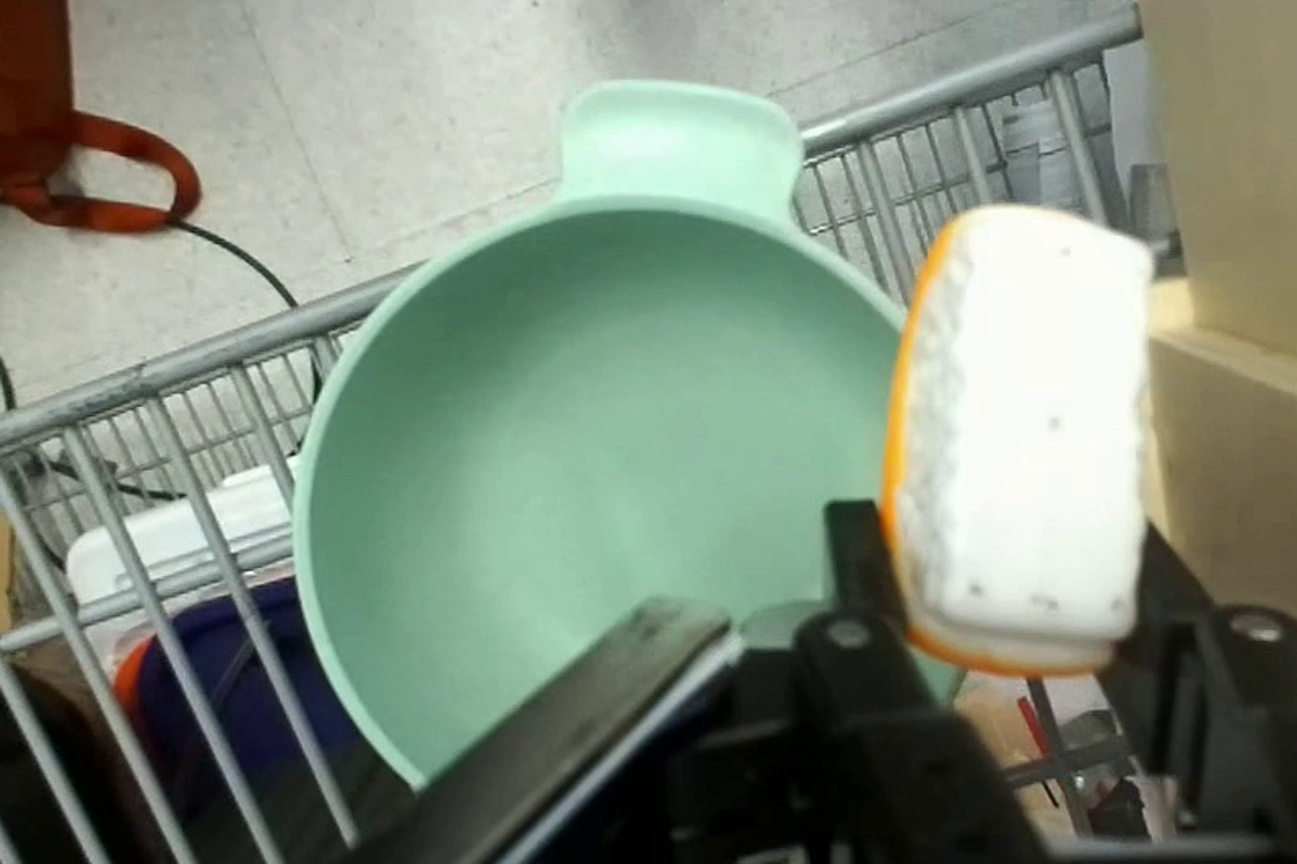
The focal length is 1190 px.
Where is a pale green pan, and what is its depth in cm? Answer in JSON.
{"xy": [599, 414], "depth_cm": 23.1}
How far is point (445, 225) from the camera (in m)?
0.94
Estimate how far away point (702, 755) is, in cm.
11.0
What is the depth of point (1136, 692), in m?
0.13
